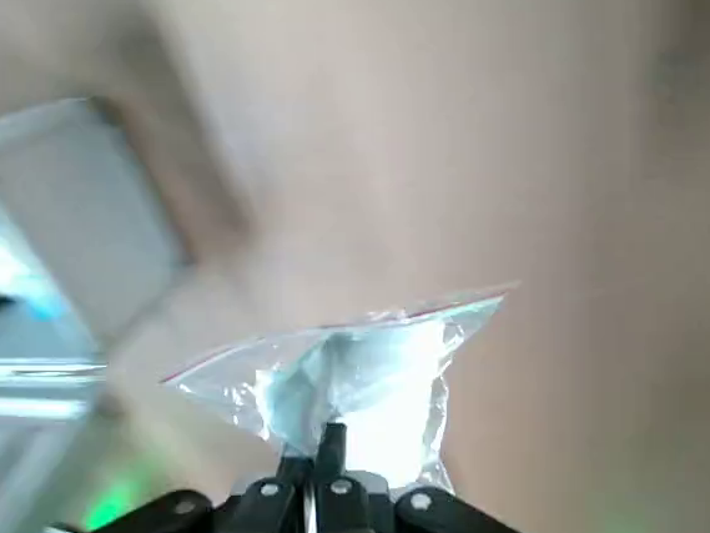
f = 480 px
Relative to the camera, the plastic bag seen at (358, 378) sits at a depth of 16.5 centimeters.
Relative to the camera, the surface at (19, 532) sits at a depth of 30.2 centimeters.
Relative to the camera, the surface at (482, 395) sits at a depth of 40.5 centimeters.
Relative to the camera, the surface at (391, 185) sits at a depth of 32.1 centimeters.
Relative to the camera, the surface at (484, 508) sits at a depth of 49.7 centimeters.
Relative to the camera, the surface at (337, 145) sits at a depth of 31.5 centimeters.
